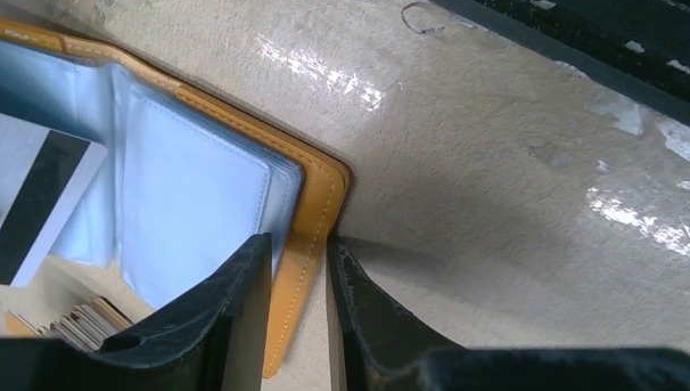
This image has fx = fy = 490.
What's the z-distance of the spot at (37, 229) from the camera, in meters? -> 0.171 m
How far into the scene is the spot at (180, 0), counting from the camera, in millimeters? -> 131 mm
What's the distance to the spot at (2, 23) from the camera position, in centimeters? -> 14.2 cm
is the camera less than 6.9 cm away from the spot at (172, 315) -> no
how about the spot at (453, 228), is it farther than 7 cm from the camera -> yes
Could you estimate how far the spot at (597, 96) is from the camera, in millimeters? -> 100 mm
